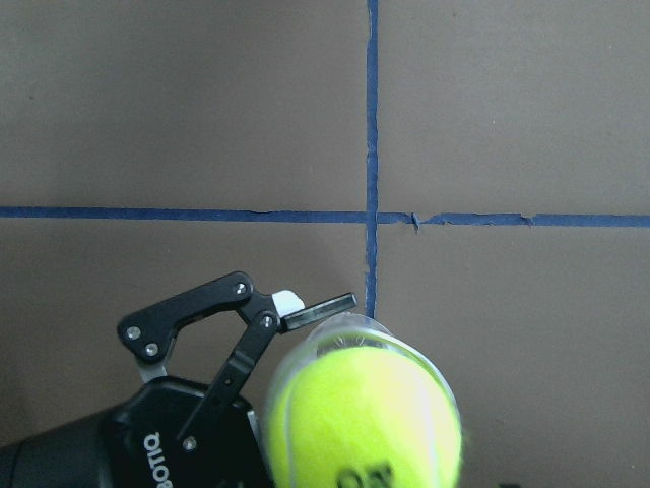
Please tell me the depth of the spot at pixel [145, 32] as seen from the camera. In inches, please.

approx. 17.3 in

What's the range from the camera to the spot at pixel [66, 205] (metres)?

approx. 0.425 m

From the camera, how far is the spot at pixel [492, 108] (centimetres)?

approx. 41.0 cm

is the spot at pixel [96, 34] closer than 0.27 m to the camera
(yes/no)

no

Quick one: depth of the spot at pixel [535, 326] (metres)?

approx. 0.386 m

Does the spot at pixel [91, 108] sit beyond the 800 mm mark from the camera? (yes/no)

no

